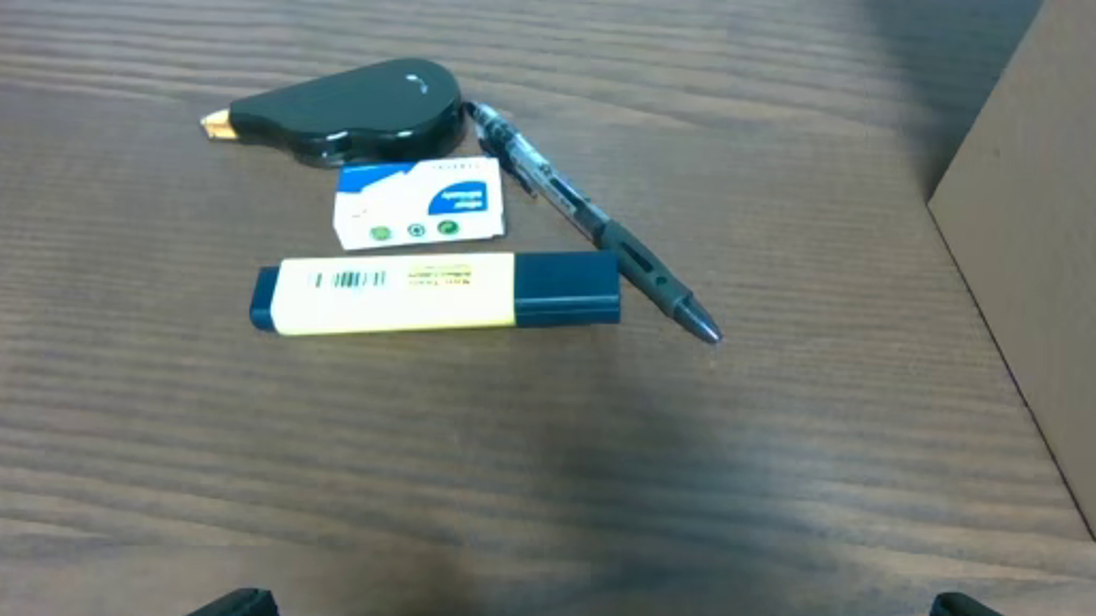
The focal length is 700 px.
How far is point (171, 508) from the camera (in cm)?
19.3
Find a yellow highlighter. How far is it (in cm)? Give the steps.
Location: (431, 293)
Edge pixels: (252, 298), (618, 287)
Apparent size = sqrt((618 - 252)^2 + (298 - 287)^2) = 366 px
Real size ≈ 11.5 cm
Depth = focal length * real size / apparent size = 700 * 11.5 / 366 = 22.0 cm
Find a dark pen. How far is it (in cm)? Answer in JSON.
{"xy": [591, 220], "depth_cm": 24.2}
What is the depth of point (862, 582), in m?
0.188
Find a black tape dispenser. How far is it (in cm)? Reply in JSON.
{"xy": [355, 111], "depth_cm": 25.4}
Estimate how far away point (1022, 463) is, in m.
0.207
